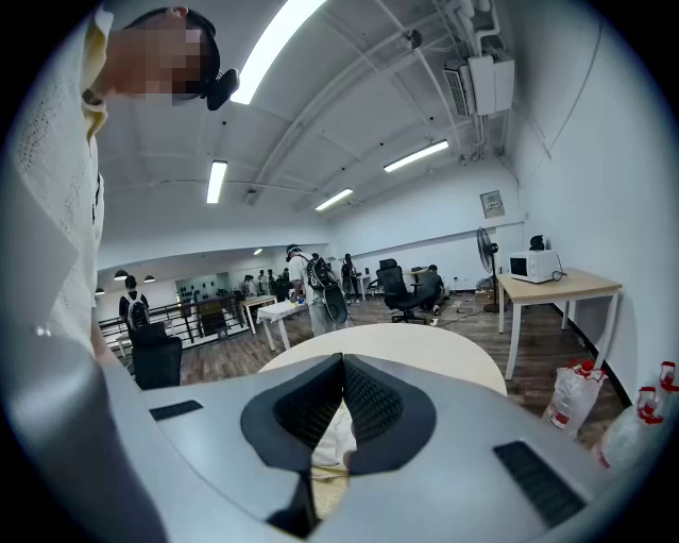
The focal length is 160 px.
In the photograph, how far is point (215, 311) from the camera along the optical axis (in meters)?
4.46

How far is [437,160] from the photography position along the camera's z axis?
3570 millimetres

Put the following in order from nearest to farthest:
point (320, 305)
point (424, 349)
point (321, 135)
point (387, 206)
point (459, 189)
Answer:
point (424, 349) < point (320, 305) < point (321, 135) < point (459, 189) < point (387, 206)

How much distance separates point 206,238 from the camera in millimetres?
3840

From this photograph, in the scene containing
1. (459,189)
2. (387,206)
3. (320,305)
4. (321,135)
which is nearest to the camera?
(320,305)

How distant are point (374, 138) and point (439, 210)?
2.80m

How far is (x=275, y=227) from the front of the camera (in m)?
5.52

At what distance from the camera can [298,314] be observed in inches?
218.71

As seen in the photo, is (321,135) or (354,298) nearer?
(321,135)

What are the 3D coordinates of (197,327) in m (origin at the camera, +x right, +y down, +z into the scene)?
(-4.314, 1.672, 3.703)

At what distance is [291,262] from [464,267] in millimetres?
4778

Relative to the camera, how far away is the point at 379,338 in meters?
1.01

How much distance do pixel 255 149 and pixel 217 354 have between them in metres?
4.69

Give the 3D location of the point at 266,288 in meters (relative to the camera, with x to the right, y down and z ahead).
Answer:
(-3.162, 0.723, 6.488)

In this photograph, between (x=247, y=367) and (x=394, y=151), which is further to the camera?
(x=394, y=151)

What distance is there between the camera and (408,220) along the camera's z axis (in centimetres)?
500.0

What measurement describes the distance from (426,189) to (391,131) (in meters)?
2.29

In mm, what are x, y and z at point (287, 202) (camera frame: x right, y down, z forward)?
(-1926, -2571, 5513)

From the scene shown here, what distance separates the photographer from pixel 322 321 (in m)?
2.14

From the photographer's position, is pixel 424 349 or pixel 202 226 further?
pixel 202 226

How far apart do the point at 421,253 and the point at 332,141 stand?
4.17 meters

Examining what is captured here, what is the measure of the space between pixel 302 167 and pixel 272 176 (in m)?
0.83

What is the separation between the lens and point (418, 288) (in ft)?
10.04
